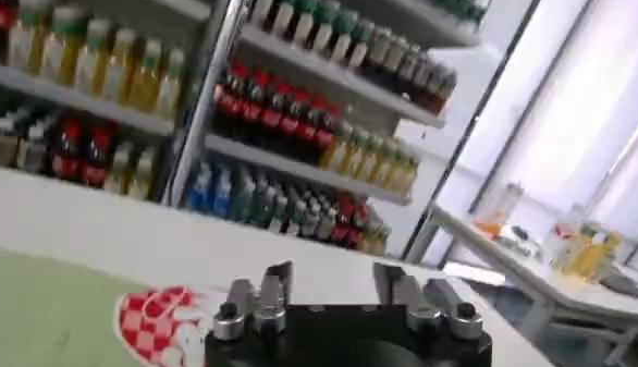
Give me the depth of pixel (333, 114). Approximately 1334 mm
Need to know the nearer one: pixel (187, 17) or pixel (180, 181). Pixel (180, 181)
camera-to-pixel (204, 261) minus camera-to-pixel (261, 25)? Approximately -749 mm
